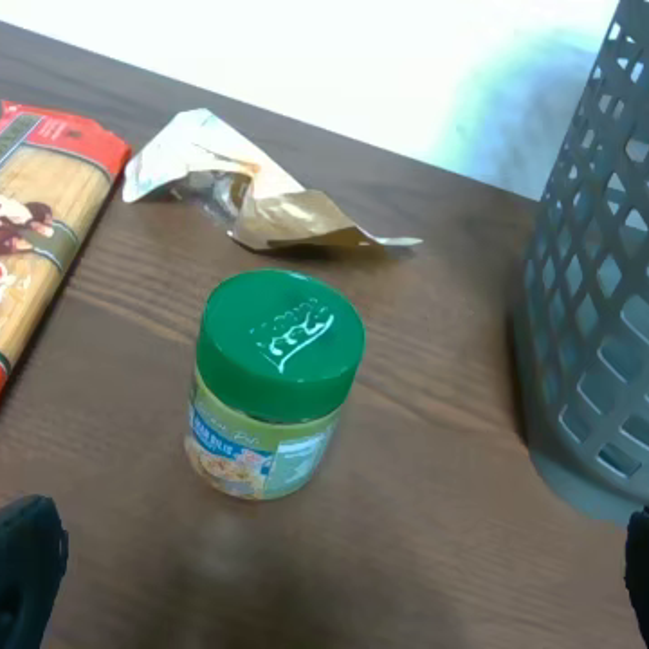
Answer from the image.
So is the pale wrapper at column 199, row 155 left of the fingers, or right of them?
a: left b: right
=> a
Tell me whether the green-lidded jar at column 282, row 330 sits left of the fingers.
a: Yes b: No
=> a
